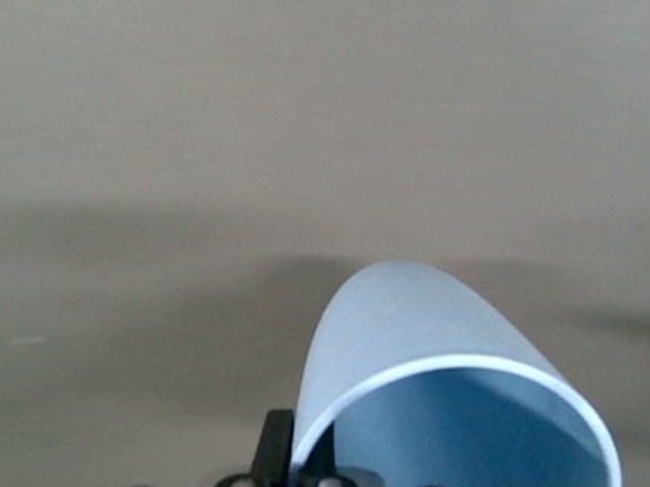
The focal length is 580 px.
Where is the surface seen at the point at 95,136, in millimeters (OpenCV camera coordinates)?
(-111, -52, 278)

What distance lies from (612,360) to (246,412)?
197mm

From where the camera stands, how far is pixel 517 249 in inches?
11.23

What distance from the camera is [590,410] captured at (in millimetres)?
118

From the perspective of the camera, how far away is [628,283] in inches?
11.34

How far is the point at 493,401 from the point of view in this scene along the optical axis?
0.196m

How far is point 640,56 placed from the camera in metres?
0.260

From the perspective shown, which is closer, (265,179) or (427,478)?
(427,478)

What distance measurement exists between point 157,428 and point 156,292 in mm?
81

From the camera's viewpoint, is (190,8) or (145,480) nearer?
(190,8)

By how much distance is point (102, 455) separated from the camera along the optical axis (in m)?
0.324

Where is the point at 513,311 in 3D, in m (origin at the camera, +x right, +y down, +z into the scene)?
(0.097, 0.035, 0.294)

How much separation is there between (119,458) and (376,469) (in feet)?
0.622

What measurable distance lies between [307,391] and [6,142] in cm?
21.7

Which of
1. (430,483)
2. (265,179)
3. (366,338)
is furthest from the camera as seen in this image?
(265,179)

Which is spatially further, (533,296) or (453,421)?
(533,296)

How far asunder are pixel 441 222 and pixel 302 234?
0.227ft

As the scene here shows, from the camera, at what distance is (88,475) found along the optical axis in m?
0.328

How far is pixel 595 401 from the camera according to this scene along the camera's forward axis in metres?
0.306

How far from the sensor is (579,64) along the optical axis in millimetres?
262

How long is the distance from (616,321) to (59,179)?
29.1 centimetres

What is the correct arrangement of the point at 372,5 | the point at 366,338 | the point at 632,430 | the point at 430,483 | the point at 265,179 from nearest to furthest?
the point at 366,338 → the point at 430,483 → the point at 372,5 → the point at 265,179 → the point at 632,430

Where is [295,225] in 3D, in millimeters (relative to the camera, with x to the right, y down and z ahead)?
(-15, -9, 286)
